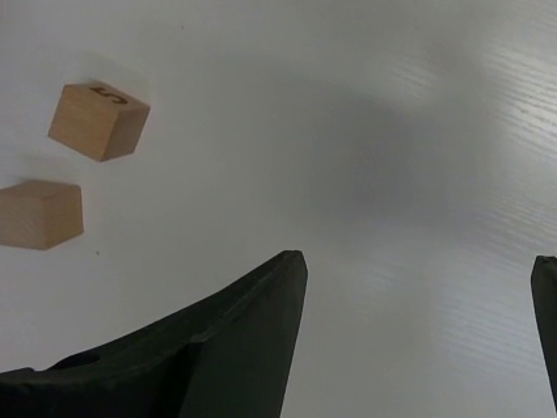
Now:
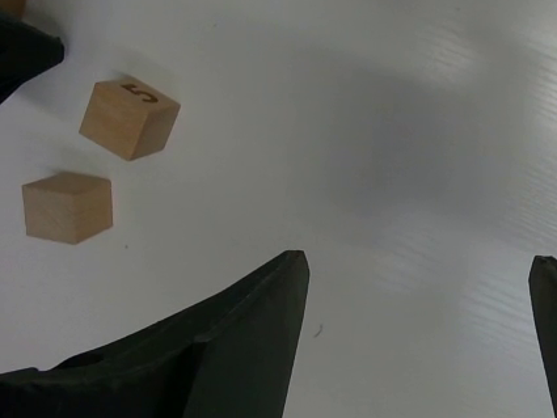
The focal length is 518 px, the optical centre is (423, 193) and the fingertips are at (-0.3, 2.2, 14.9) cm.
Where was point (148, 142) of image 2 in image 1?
[119, 143]
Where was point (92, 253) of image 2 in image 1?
[62, 260]
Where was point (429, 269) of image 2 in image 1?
[402, 281]
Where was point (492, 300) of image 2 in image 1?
[463, 313]
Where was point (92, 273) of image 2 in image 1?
[62, 281]
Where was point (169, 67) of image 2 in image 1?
[137, 70]
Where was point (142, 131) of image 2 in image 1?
[112, 132]
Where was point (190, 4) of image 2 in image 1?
[156, 8]
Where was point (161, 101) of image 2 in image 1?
[131, 103]
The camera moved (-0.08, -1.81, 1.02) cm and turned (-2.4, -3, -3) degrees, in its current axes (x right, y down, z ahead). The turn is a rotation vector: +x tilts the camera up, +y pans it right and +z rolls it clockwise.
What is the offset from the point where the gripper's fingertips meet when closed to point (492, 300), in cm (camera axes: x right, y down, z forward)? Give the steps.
Match in image 1: (463, 313)
Lens distortion: small
Without the rotation = (463, 313) rotated by (2.4, 3, 3) degrees = (484, 294)
Parallax in x = 484 - 492 = -8 px, too small to triangulate
Depth ≈ 28.7 cm
Right of the camera = (x - centre x) × depth / focal length = (492 - 423) × 28.7 / 518 = 3.8 cm
Down from the camera = (y - centre y) × depth / focal length = (300 - 193) × 28.7 / 518 = 5.9 cm
From the fingertips = (right, down, depth) - fingertips = (3.8, 5.9, 28.7) - (-0.3, 2.2, 14.9) = (4.1, 3.7, 13.8) cm
Would the fingertips close on that exact spot? no
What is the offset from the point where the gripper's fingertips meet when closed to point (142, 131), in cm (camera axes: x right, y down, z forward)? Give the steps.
Match in image 1: (112, 132)
Lens distortion: small
Without the rotation = (112, 132) rotated by (2.4, 3, 3) degrees = (150, 97)
Parallax in y = 97 - 131 = -34 px
Pixels from centre = 97 - 193 = -96 px
Depth = (focal length × move down - pixels from centre × move ahead) / parallax = (518 × (-1.81) - (-96) × 1.02) / (-34) = (-937.58 - (-97.92)) / (-34) = -839.66 / (-34) = 24.7 cm
Right of the camera ≈ -13.6 cm
Down from the camera ≈ -3.0 cm
From the fingertips = (right, down, depth) - fingertips = (-13.6, -3.0, 24.7) - (-0.3, 2.2, 14.9) = (-13.3, -5.2, 9.8) cm
Would the fingertips close on that exact spot? no
